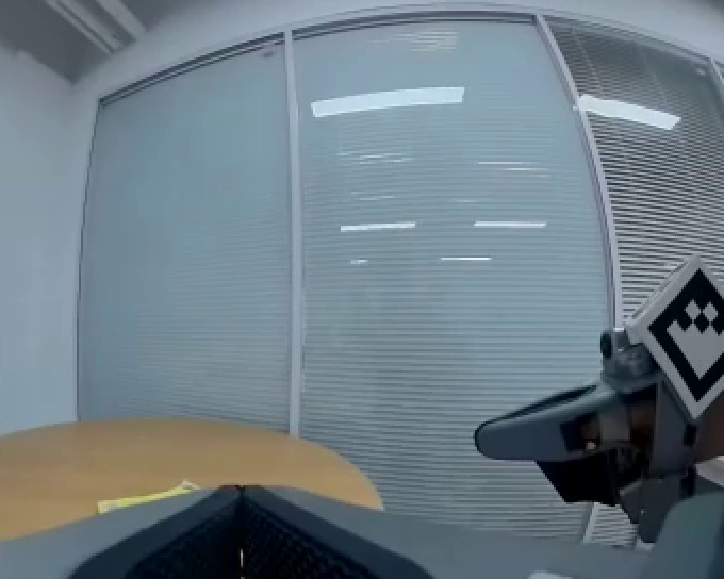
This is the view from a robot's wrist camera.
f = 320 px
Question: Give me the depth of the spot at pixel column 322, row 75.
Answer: 1.28 m

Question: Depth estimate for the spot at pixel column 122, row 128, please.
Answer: 1.31 m

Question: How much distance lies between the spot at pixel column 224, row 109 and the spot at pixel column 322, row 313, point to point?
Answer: 1.03 m

